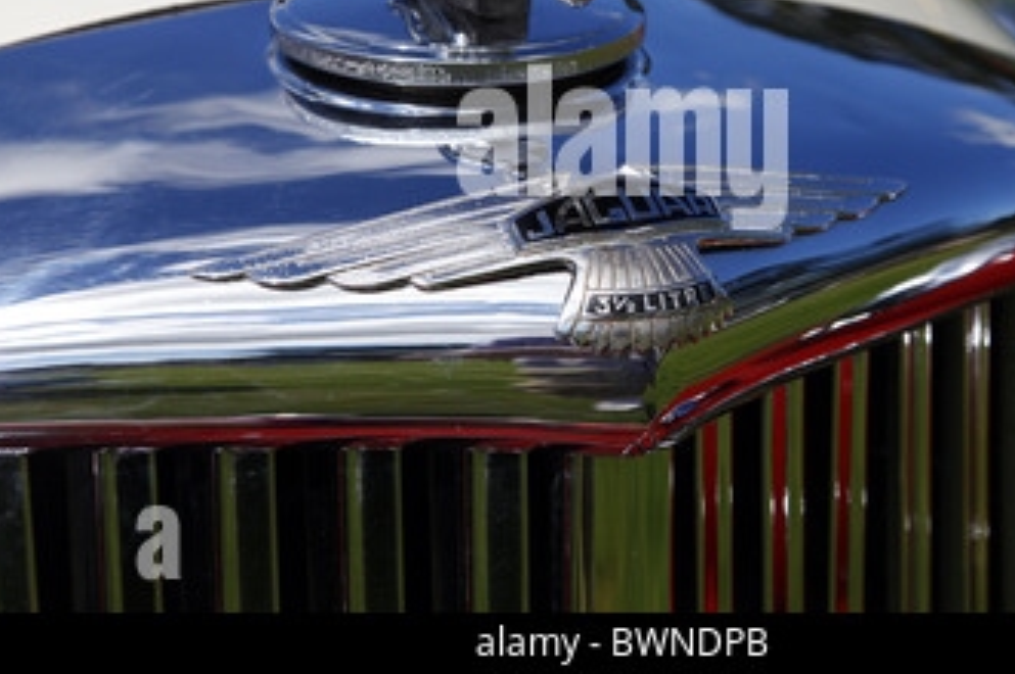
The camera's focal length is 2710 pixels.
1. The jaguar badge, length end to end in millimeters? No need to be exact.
About 150 mm.
